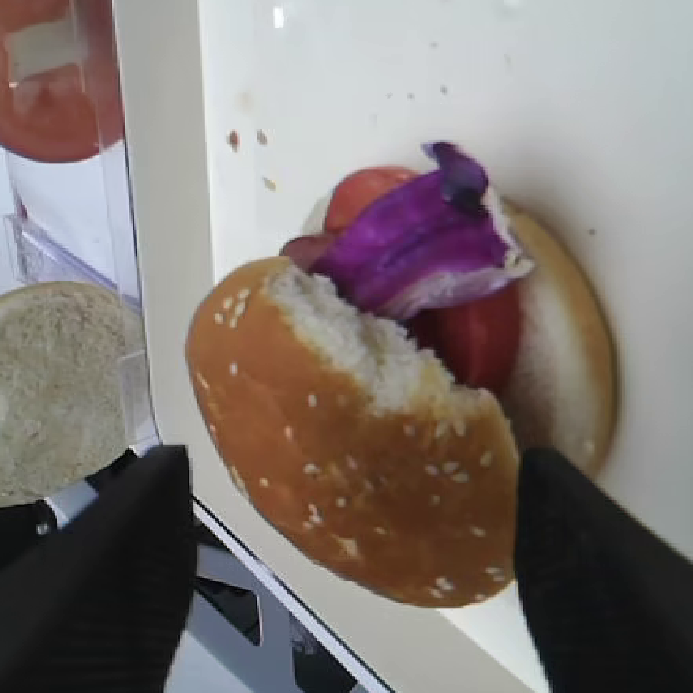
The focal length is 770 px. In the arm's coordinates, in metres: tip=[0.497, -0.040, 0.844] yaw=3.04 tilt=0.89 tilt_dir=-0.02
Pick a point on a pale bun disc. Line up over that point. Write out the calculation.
Pale bun disc: at (16, 420)
Spot straight below the gripper: (520, 417)
Gap right in the image ≈ -0.199 m
Gap up in the image ≈ -0.090 m
Image right, in the arm's axes = (cos(yaw), sin(yaw)) = (cos(3.04), sin(3.04)) = (-0.995, 0.101)
Image up, in the arm's axes = (-sin(yaw), cos(yaw)) = (-0.101, -0.995)
Move = gap right * image right + gap up * image up = -0.199 * (-0.995, 0.101) + (-0.090) * (-0.101, -0.995) = (0.207, 0.069) m
New position = tip + move = (0.497, -0.040) + (0.207, 0.069) = (0.704, 0.029) m
Length of the move = sqrt(0.207^2 + 0.069^2) = 0.218 m
Already lined up (within 0.02 m)? 0.218 >= 0.02, so no
